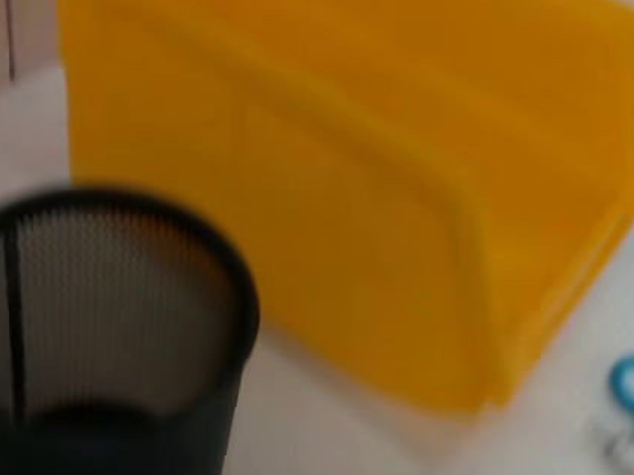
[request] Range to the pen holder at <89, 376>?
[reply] 30.5 centimeters, roughly.
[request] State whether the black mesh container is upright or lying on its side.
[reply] Upright.
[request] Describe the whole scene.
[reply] A black mesh cup stands at the lower left, in front of a large yellow-orange plastic container that fills much of the view. Both are on a pale surface, and part of a blue ring-shaped object shows at the right edge. The picture is rather blurry.
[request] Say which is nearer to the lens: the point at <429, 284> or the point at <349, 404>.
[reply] Going with the point at <429, 284>.
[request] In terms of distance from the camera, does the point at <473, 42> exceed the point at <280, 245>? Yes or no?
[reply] yes
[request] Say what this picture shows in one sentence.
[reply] A blurry close-up shows a black mesh cup and a big yellow-orange plastic container on a whitish surface, with a bit of a blue rounded object at the right edge.
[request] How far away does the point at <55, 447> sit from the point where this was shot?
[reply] 20.3 centimeters.
